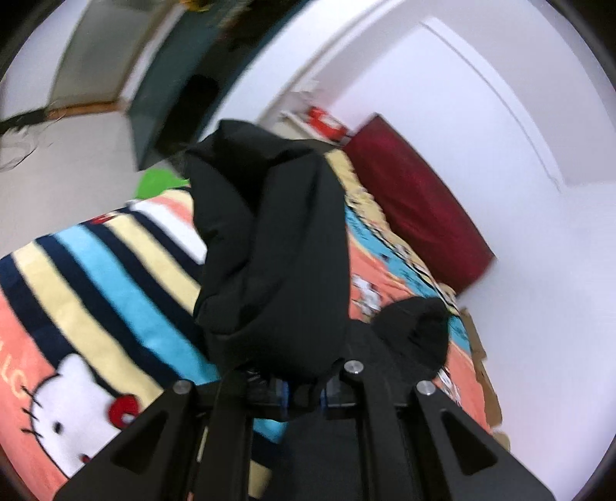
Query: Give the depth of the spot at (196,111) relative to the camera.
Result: About 105.8 centimeters.
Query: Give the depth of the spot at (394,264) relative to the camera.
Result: About 114.0 centimeters.
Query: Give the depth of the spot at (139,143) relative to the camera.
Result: About 98.1 centimeters.
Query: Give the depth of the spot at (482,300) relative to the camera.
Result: About 139.1 centimeters.
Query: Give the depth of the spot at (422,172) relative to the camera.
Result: About 139.9 centimeters.
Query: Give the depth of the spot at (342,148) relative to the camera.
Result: About 144.6 centimeters.
